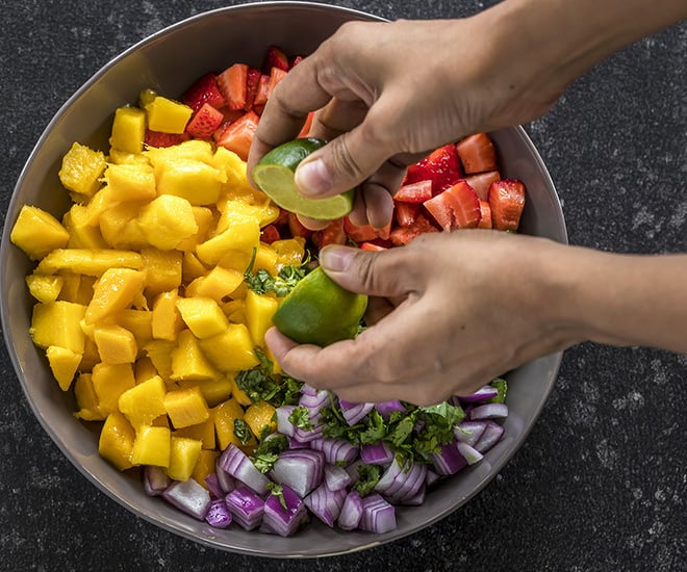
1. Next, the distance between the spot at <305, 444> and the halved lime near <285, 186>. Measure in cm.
15.2 cm.
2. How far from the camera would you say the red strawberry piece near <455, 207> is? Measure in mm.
646 mm.
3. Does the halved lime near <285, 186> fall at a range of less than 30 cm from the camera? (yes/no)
No.
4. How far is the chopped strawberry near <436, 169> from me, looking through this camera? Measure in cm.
66.3 cm.
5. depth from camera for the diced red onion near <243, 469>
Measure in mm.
629 mm.
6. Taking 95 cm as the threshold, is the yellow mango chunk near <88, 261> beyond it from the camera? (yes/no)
No.
